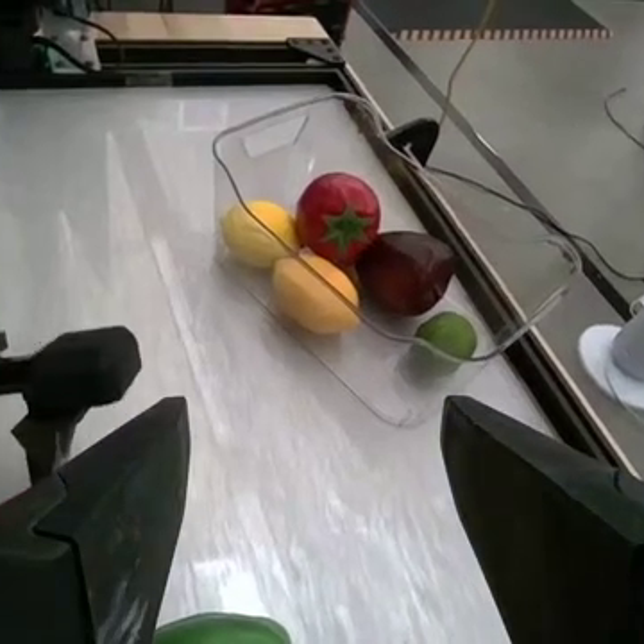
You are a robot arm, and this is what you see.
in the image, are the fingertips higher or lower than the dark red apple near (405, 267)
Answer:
lower
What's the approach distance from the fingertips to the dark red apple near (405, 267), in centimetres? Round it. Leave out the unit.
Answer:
35
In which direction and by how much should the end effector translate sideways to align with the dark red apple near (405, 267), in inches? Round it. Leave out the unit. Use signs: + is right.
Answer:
4
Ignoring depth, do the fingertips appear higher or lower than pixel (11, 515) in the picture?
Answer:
higher
